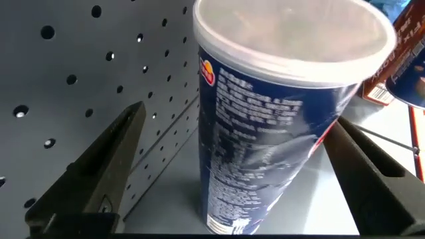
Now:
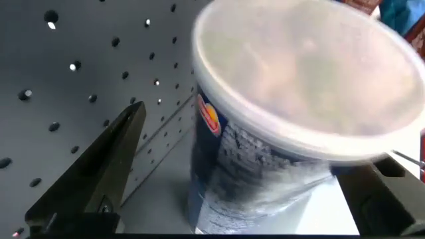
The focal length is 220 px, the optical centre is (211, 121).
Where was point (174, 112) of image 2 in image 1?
[183, 111]
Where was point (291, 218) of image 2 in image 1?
[300, 206]
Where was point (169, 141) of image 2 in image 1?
[177, 141]
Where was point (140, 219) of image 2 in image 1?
[155, 216]
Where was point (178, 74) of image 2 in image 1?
[187, 72]
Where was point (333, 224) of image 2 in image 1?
[339, 210]
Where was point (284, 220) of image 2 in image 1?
[294, 209]
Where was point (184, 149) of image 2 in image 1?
[191, 148]
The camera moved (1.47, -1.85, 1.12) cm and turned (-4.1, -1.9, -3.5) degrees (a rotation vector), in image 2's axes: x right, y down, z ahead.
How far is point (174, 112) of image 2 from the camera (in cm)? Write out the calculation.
Match in image 1: (183, 111)
Lens distortion: small
Without the rotation = (183, 111) rotated by (4.1, 1.9, 3.5) degrees = (191, 94)
Shift in y = 94 − 112 = -18 px
Pixels from centre = 94 − 121 = -27 px
Depth = (focal length × move down − pixels from centre × move ahead) ÷ shift = (220 × (-1.85) − (-27) × 1.12) ÷ (-18) = (-407 − (-30.24)) ÷ (-18) = -376.76 ÷ (-18) = 20.9 cm
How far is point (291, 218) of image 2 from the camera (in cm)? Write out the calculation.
Match in image 1: (300, 206)
Lens distortion: small
Without the rotation = (300, 206) rotated by (4.1, 1.9, 3.5) degrees = (301, 195)
Shift in y = 195 − 218 = -23 px
Pixels from centre = 195 − 121 = 74 px
Depth = (focal length × move down − pixels from centre × move ahead) ÷ shift = (220 × (-1.85) − 74 × 1.12) ÷ (-23) = (-407 − 82.88) ÷ (-23) = -489.88 ÷ (-23) = 21.3 cm
